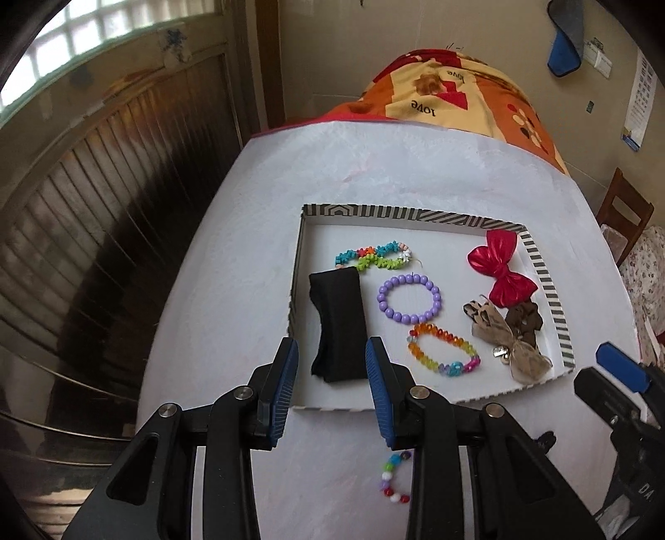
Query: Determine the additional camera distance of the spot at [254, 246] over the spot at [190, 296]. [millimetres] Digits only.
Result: 40
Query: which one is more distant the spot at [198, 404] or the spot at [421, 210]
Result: spot at [421, 210]
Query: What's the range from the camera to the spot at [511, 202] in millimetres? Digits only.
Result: 362
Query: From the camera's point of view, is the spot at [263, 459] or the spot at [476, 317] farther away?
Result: spot at [476, 317]
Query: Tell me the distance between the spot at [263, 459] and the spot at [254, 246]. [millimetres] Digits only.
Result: 238
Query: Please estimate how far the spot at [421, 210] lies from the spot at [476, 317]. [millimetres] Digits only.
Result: 147
